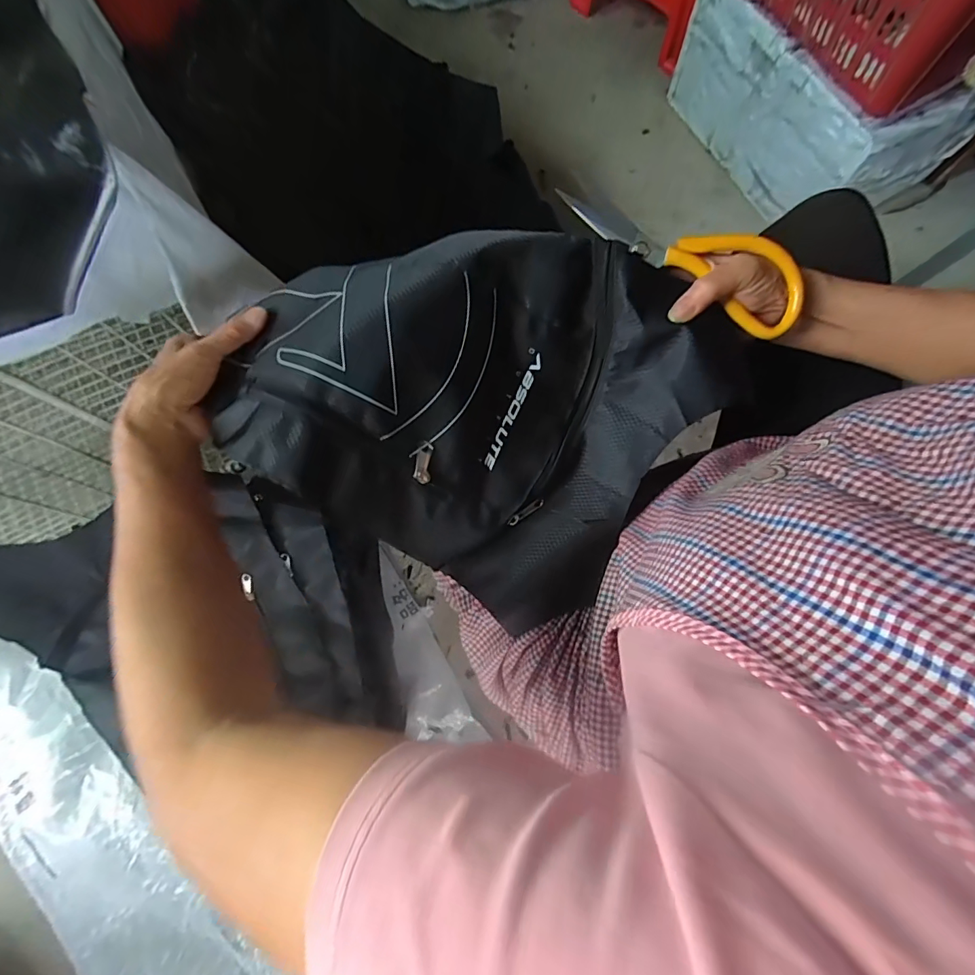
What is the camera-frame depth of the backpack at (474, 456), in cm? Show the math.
Edge pixels: (263, 299), (624, 525)
Physical size parallel to the image plane ≈ 32.7 cm
Size in pixels = sqrt((624 - 263)^2 + (525 - 299)^2) = 426 px
Focal length ≈ 460 px
Depth = focal length * physical size / size in pixels = 460 * 32.7 / 426 = 35.3 cm
